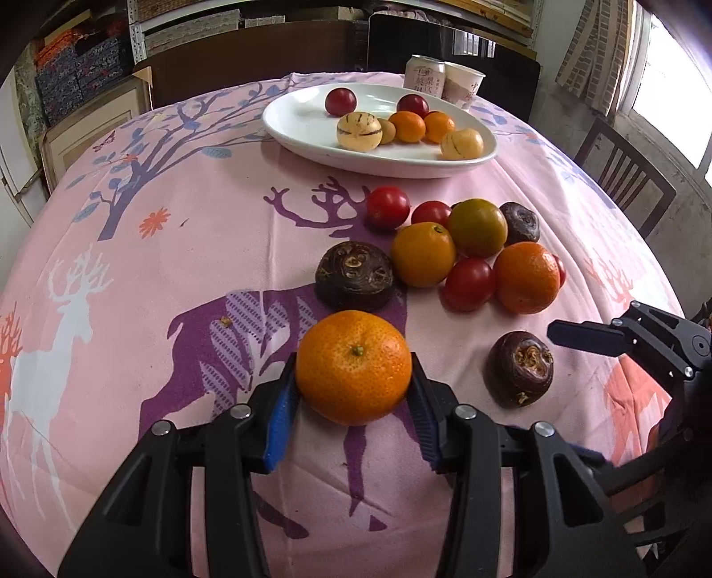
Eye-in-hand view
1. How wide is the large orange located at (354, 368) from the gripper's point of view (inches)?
1.7 inches
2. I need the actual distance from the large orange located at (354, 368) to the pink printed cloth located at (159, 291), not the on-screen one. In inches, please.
5.5 inches
